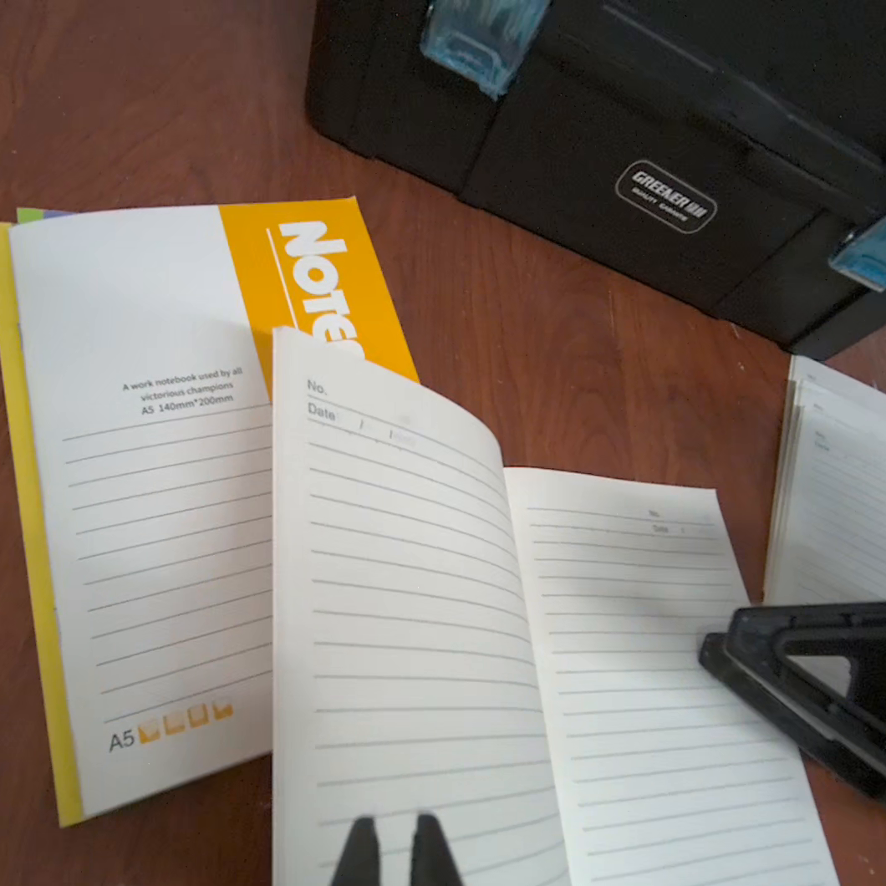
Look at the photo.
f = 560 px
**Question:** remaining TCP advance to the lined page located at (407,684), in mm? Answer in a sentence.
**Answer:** The along-axis distance from the fingertips to the lined page located at (407,684) works out to 67 millimeters.

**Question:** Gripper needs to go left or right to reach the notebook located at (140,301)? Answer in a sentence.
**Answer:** With the gripper as reference, the notebook located at (140,301) sits to the left.

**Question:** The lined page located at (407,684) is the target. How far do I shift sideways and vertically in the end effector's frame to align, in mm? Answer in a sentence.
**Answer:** The sideways and vertical offset from the gripper's axis to the lined page located at (407,684) is 3 millimeters right and 30 millimeters down.

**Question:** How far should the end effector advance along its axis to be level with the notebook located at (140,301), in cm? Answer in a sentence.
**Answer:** In the gripper's forward direction, the gap from the tips to the notebook located at (140,301) measures 18.9 centimeters.

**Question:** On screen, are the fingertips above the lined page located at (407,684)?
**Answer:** No.

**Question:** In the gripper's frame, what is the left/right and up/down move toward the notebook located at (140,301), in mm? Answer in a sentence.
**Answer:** To center the notebook located at (140,301) on the tool axis, the gripper moves 109 millimeters left and 57 millimeters up.

